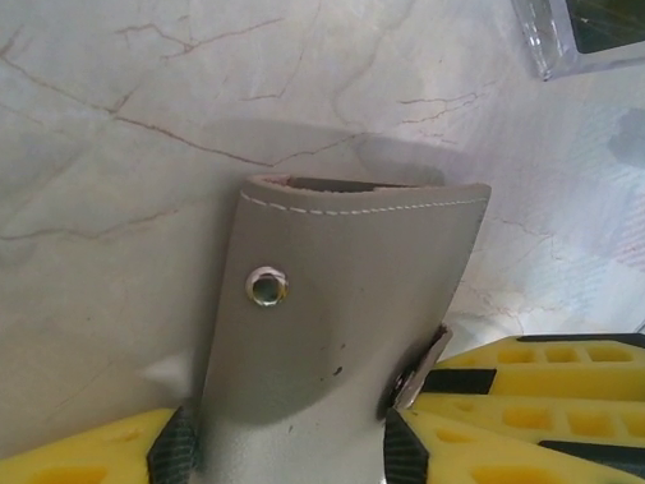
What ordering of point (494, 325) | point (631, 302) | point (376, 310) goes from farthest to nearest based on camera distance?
point (631, 302) → point (494, 325) → point (376, 310)

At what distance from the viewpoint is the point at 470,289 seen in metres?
0.174

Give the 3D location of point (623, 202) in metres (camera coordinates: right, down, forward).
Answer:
(0.159, -0.021, 0.275)

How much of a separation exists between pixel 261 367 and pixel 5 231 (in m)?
0.045

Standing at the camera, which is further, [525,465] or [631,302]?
[631,302]

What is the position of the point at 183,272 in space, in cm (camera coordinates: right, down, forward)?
(-2.4, 0.5, 8.3)

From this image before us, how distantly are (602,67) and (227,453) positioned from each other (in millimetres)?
136

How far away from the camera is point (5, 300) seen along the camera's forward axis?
6.4 cm

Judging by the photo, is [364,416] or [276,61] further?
[364,416]

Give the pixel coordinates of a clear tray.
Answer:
[534, 1]

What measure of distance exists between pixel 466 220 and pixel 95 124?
0.095m

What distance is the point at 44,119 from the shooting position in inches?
2.33

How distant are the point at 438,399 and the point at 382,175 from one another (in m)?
0.059

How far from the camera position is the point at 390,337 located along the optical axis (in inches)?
4.58

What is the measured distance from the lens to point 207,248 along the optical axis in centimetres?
8.5

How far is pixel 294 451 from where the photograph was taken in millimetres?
102

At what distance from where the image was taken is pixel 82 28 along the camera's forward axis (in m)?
0.058

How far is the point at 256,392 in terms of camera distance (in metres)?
0.088
